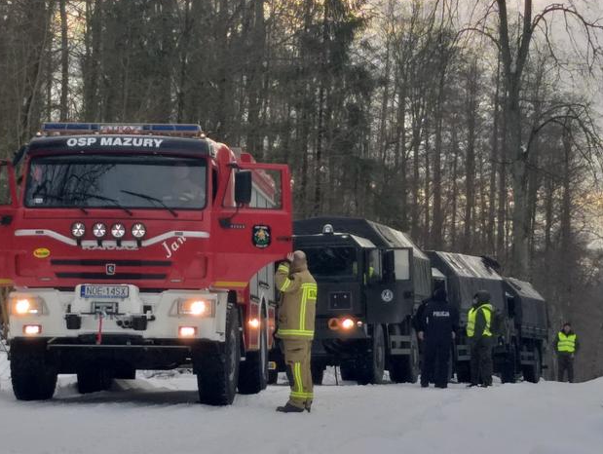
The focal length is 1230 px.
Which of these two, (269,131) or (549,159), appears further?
(549,159)

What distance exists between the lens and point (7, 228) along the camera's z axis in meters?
13.8

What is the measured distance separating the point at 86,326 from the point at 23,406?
1225 mm

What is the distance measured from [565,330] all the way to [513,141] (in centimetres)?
788

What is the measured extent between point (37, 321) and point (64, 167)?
1.76 m

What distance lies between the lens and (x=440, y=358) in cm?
2100

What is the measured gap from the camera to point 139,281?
13.4 m

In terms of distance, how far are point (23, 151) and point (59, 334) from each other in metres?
2.17

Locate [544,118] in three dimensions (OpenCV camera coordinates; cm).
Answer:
(609, -273, 3094)

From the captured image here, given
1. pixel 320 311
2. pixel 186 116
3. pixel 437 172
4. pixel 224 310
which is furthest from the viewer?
pixel 437 172

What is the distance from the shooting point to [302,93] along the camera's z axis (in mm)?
43699

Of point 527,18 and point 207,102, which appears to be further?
point 207,102

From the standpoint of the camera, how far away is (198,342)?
529 inches

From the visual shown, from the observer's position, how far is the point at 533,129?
30.4 metres

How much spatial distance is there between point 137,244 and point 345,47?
32731 millimetres

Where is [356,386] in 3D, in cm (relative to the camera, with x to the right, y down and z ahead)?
(92, 269, 2082)

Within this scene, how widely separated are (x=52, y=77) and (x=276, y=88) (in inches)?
456

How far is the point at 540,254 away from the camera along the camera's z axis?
212ft

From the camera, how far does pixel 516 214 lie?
1187 inches

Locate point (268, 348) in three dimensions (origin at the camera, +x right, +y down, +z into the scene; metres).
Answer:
(-0.46, 1.67, 16.96)

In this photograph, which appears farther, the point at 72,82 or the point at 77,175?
the point at 72,82

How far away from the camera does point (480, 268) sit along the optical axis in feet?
108

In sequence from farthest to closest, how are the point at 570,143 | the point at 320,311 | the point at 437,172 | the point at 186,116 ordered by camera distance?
the point at 437,172
the point at 186,116
the point at 570,143
the point at 320,311
